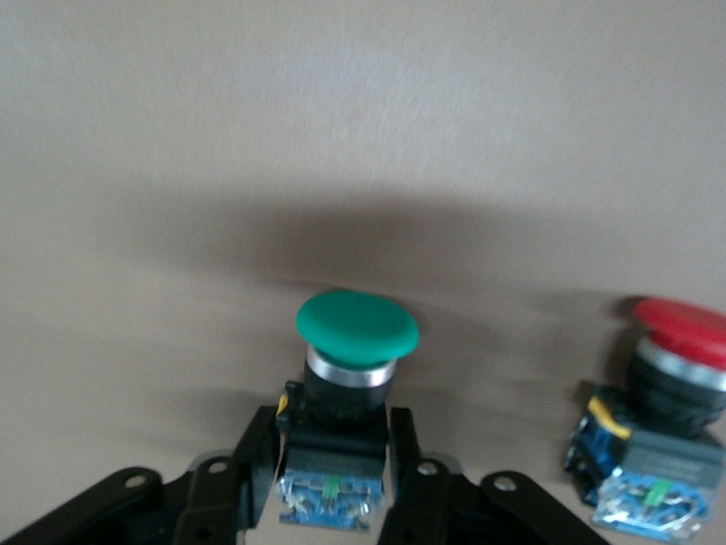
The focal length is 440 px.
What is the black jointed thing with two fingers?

A robot gripper

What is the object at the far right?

A red push button

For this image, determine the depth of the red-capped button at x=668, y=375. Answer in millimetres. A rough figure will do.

Roughly 140 mm.

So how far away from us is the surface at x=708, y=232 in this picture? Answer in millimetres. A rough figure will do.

Roughly 152 mm from the viewpoint.

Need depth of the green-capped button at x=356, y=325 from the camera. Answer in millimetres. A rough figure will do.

It's 135 mm away.

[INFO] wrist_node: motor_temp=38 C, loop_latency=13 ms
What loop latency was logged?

The logged loop latency was 13 ms.

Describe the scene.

Two mushroom-head push buttons, one green and one red, are on a plain grey-beige surface. The black fingers of a gripper reach in from the bottom on either side of the green one. Soft shadows fall on the surface behind them.

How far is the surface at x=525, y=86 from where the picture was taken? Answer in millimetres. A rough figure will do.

Roughly 144 mm.

